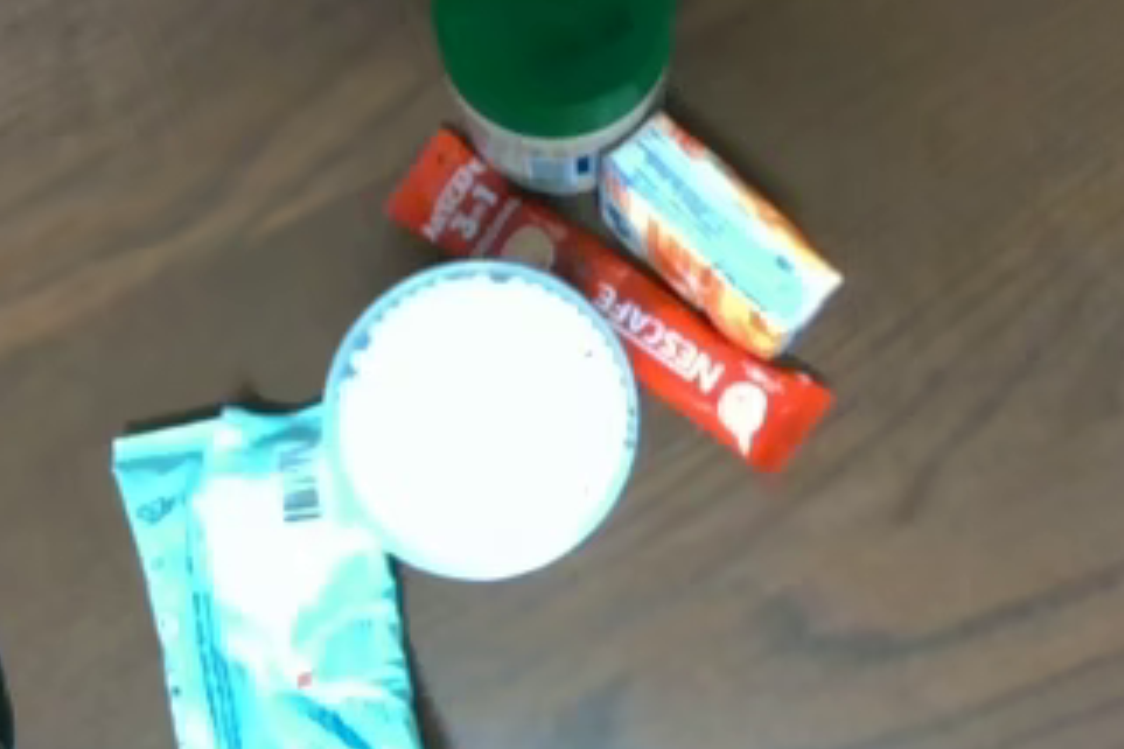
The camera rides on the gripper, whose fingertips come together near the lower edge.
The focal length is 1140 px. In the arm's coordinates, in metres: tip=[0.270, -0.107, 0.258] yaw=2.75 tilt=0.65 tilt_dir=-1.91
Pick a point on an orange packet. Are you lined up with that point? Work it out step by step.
Orange packet: at (754, 404)
Going straight down, the gripper lands at: (606, 614)
Offset right in the picture ≈ 0.046 m
Offset up in the picture ≈ 0.064 m
Picture right, in the arm's axes = (cos(yaw), sin(yaw)) = (cos(2.75), sin(2.75)) = (-0.924, 0.382)
Picture up, in the arm's axes = (-sin(yaw), cos(yaw)) = (-0.382, -0.924)
Move = offset right × picture right + offset up × picture up = 0.046 × (-0.924, 0.382) + 0.064 × (-0.382, -0.924) = (-0.067, -0.042) m
Target = tip + move = (0.270, -0.107) + (-0.067, -0.042) = (0.203, -0.149) m
Length of the move = √((-0.067)² + (-0.042)²) = 0.079 m
Lined up (within 0.02 m)? 0.079 ≥ 0.02, so no
